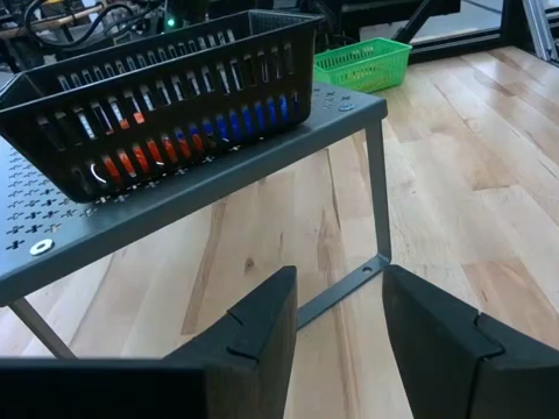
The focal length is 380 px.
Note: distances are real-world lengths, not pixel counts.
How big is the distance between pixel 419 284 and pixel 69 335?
0.31 meters

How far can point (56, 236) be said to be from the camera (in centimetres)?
17.1

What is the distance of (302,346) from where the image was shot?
0.25 m

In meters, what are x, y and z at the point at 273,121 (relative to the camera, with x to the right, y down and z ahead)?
(-0.003, -0.046, 0.200)

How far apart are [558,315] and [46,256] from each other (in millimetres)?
279

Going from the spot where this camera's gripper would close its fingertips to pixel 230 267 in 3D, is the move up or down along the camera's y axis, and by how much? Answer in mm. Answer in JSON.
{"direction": "down", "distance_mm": 30}

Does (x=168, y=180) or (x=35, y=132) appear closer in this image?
(x=35, y=132)

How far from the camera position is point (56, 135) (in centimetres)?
15.8

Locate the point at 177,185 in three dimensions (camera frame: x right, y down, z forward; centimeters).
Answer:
(-4.8, -1.1, 18.4)

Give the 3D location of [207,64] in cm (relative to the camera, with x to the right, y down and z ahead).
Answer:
(-3.1, -6.4, 16.9)

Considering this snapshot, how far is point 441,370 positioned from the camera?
68 millimetres

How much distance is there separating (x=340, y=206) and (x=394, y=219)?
5.5cm

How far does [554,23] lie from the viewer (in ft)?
2.05

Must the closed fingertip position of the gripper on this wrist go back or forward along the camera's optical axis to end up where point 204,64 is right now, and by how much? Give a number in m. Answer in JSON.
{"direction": "forward", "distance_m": 0.060}

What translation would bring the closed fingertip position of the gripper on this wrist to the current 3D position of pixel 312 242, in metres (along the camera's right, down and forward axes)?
(0.011, 0.009, 0.222)

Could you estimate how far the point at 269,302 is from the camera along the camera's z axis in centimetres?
8.0

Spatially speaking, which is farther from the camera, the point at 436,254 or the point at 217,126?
the point at 436,254

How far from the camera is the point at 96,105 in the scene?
6.28 inches

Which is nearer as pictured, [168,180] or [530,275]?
[168,180]

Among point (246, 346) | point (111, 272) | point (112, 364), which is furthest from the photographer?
point (111, 272)

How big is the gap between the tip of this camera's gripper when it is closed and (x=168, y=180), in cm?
11.3

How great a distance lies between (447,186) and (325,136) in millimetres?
199

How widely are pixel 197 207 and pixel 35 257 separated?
0.07 m

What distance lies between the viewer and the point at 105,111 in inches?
6.38

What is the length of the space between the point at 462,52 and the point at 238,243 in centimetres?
58.5

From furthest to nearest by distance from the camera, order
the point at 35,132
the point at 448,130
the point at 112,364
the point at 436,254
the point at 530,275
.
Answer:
the point at 448,130 → the point at 436,254 → the point at 530,275 → the point at 35,132 → the point at 112,364

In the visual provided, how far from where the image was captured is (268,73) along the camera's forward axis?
0.596ft
